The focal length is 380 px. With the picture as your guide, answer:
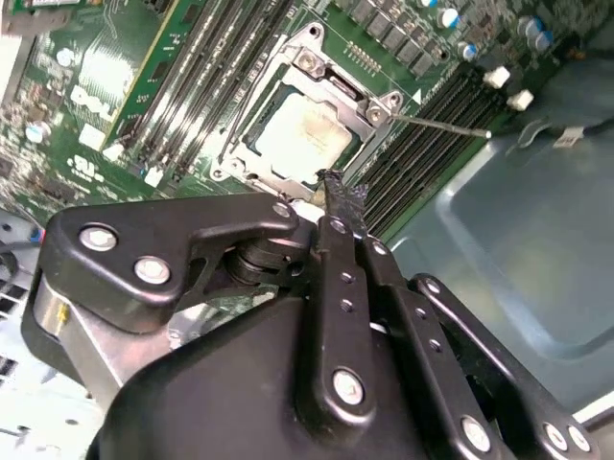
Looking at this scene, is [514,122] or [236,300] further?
[236,300]

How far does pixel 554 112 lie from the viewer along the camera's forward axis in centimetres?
19.6

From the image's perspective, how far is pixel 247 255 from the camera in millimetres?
106

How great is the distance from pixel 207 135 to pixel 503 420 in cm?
18.5

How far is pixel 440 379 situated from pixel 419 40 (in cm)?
17.5

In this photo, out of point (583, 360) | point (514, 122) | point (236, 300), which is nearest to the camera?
point (583, 360)

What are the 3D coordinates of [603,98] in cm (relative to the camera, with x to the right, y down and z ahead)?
(13.9, -6.1, 17.5)

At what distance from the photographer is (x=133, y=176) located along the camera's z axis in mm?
224

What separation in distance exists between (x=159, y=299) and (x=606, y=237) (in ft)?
0.540

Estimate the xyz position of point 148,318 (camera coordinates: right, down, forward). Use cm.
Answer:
(-2.8, 1.6, 6.8)

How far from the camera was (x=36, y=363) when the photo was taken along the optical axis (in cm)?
23.8

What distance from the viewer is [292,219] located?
0.113m

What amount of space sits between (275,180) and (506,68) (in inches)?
5.50

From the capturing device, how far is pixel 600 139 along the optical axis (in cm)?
16.9

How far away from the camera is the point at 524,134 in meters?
0.205

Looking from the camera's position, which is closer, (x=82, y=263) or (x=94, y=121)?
(x=82, y=263)

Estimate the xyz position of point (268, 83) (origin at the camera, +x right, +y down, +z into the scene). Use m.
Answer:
(-0.019, -0.075, 0.198)

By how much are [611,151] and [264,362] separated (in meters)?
0.177

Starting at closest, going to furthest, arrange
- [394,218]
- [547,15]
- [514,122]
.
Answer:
[547,15] < [514,122] < [394,218]

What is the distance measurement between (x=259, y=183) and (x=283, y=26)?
0.276ft

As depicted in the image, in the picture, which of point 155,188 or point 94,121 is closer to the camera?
point 94,121

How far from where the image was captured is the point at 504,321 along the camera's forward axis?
0.163 meters

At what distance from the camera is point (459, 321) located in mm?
105
